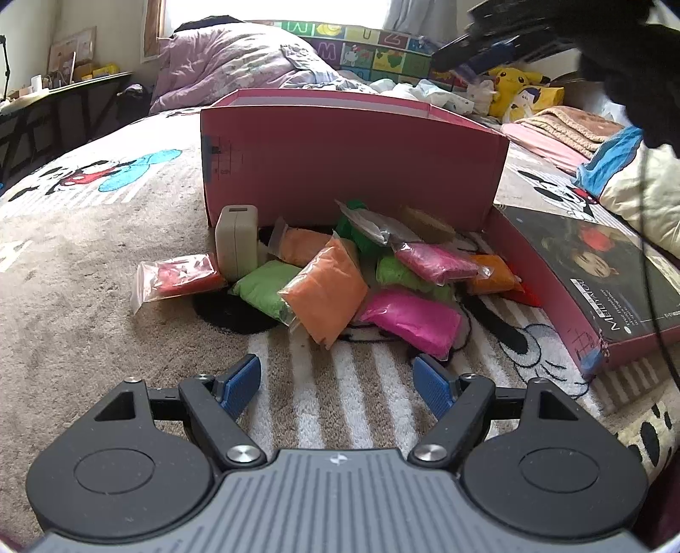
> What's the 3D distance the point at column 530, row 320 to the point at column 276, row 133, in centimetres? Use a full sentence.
A straight line from the point at column 530, row 320 to the point at column 276, row 133 would be 23.8 centimetres long.
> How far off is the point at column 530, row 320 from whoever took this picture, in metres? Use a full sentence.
The estimated depth of the point at column 530, row 320 from the camera is 0.207 metres.
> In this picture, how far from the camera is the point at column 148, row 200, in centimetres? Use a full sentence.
Looking through the camera, the point at column 148, row 200 is about 29.8 centimetres away.
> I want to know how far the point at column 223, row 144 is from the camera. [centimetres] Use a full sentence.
In camera coordinates, the point at column 223, row 144 has a depth of 21.7 centimetres.
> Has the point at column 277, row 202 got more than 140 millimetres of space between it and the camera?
yes
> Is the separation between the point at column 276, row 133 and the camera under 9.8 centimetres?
no
